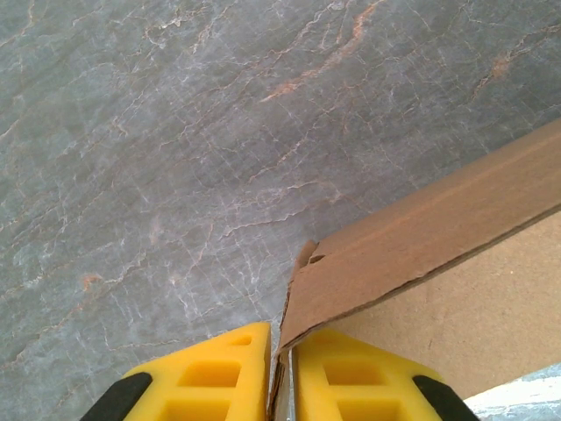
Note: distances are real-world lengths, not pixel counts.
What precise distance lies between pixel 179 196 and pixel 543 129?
11.08 inches

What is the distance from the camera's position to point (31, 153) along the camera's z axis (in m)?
0.33

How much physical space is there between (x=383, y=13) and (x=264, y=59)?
0.342 feet

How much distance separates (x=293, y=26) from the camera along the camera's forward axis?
293mm

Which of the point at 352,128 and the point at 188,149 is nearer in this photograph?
the point at 352,128

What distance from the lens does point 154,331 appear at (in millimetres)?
288

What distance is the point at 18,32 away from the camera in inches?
13.63

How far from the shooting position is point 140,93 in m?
0.31

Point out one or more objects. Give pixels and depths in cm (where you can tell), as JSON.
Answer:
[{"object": "grey veined table", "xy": [175, 132], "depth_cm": 30.3}, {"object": "box", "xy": [456, 308]}]

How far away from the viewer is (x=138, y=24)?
1.055 ft

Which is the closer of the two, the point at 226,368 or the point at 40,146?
the point at 226,368

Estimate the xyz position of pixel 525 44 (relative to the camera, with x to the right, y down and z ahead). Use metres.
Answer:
(0.188, -0.126, 0.258)

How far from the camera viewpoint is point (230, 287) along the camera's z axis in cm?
28.0

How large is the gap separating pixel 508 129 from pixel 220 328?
0.27m

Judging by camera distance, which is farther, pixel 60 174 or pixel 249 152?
pixel 60 174

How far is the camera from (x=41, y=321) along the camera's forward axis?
30.9 cm

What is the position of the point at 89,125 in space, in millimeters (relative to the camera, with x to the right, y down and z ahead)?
(-174, -80, 320)

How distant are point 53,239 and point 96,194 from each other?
0.06 m
